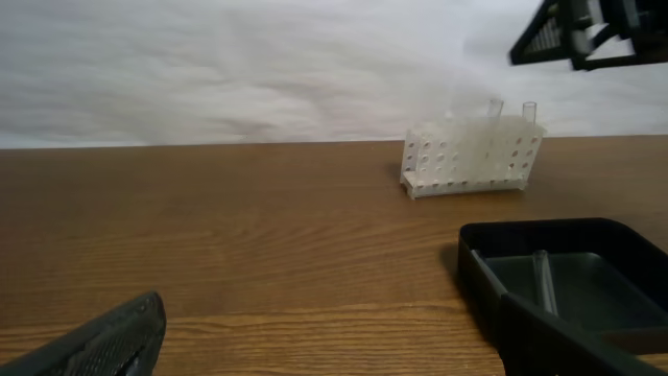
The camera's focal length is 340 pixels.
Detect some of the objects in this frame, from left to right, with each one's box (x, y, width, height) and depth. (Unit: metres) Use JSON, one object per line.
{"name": "white test tube rack", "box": [400, 100, 146, 98], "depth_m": 0.461}
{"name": "black plastic tray", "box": [458, 218, 210, 136], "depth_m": 0.338}
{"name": "clear glass test tube", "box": [522, 102, 14, 23], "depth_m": 0.633}
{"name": "clear glass test tube", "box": [533, 250, 25, 65], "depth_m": 0.354}

